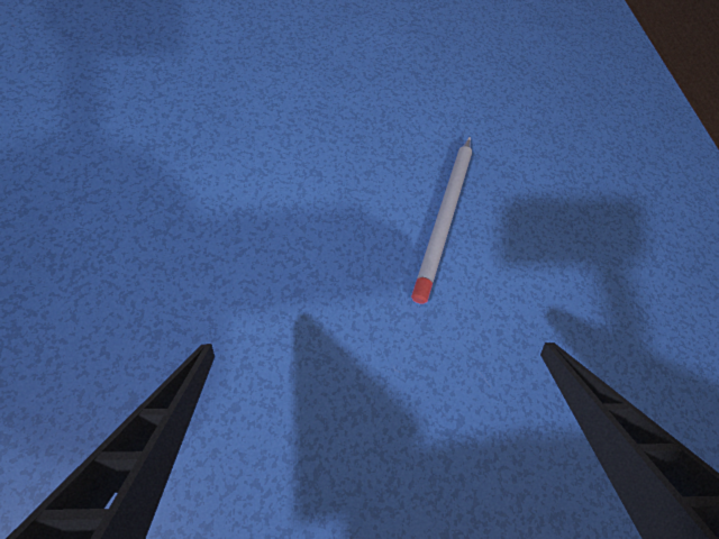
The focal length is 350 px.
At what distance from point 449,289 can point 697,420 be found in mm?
120

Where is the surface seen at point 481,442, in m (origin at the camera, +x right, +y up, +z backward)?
(0.047, -0.067, -0.135)

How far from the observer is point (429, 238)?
170 mm

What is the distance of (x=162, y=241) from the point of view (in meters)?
0.149

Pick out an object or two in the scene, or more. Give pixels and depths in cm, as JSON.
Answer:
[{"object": "pen", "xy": [442, 226], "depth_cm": 16.6}]

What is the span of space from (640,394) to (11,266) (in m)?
0.265

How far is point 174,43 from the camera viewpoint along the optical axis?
7.85 inches

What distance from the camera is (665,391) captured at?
0.511ft

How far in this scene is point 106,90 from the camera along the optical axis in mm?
178

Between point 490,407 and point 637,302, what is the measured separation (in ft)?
0.324

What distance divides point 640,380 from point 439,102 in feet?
0.584

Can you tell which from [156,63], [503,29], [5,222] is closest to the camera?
[5,222]

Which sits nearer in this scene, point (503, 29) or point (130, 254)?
point (130, 254)

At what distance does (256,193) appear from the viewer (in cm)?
16.6

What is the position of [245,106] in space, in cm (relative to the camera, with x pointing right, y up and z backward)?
(-6.1, 8.8, -18.8)

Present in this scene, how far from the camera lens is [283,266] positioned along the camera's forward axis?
0.153m

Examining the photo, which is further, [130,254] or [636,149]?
[636,149]

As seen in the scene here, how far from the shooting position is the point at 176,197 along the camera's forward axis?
15.9 cm
